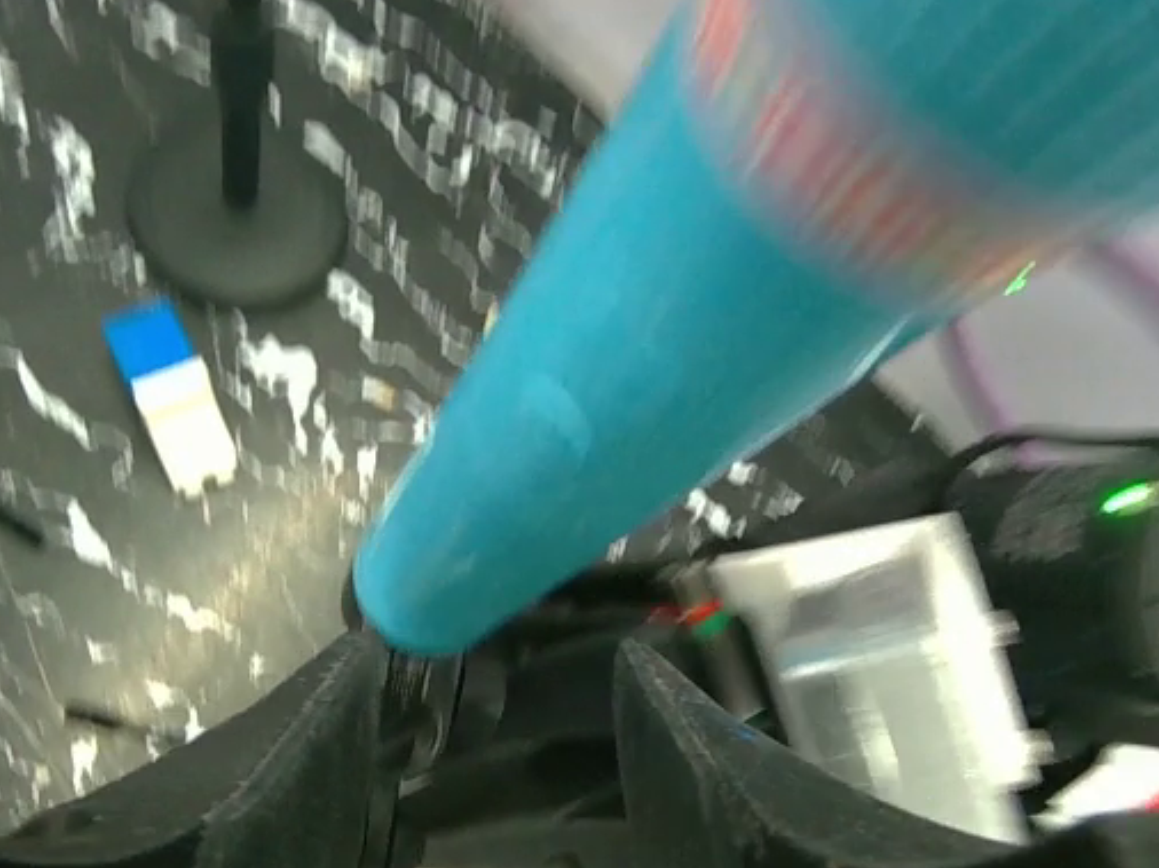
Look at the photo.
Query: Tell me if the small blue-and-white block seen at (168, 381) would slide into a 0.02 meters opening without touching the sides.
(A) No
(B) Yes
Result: (A) No
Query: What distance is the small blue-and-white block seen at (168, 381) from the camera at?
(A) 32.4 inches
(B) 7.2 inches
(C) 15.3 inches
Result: (C) 15.3 inches
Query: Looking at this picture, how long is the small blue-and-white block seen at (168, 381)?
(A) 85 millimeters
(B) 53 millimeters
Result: (A) 85 millimeters
